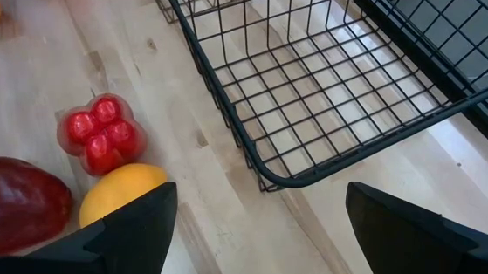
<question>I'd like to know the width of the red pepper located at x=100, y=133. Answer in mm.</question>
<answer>63 millimetres</answer>
